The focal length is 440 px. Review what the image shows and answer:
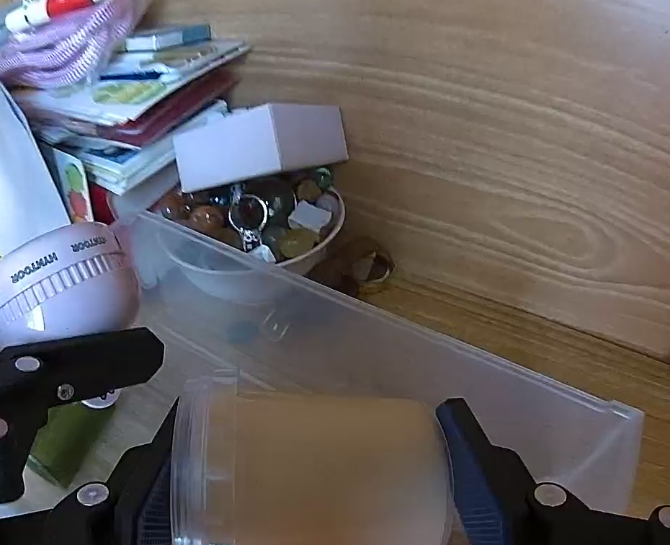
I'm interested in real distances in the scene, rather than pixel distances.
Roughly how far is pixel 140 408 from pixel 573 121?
0.271 metres

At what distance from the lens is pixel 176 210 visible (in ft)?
0.811

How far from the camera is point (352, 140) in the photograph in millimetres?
262

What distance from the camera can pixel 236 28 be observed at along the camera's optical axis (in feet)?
0.807

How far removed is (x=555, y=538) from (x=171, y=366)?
0.217 meters

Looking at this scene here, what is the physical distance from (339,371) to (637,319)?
0.645 ft

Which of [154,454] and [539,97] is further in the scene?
[539,97]

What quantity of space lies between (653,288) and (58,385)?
295 mm

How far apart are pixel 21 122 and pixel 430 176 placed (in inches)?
9.02

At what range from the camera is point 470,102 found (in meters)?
0.217

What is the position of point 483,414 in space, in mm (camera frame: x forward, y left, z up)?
(166, -60, -56)

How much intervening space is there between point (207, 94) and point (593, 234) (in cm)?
24.0

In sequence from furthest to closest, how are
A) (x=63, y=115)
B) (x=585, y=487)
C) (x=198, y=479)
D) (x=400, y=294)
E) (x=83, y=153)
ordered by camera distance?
(x=400, y=294)
(x=83, y=153)
(x=63, y=115)
(x=585, y=487)
(x=198, y=479)

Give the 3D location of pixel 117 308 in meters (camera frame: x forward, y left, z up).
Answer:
(0.124, 0.066, -0.011)

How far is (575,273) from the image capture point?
0.244 metres

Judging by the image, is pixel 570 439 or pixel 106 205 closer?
pixel 570 439

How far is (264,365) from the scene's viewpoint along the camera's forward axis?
23.5cm

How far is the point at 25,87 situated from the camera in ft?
0.692

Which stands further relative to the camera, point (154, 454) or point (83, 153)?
point (83, 153)

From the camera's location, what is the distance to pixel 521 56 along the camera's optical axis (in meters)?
0.190

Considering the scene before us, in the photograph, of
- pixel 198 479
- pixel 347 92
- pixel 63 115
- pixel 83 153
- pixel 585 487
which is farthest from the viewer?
pixel 347 92

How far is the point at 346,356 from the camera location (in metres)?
0.193

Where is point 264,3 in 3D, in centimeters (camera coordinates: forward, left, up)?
(22.9, 4.1, 16.1)
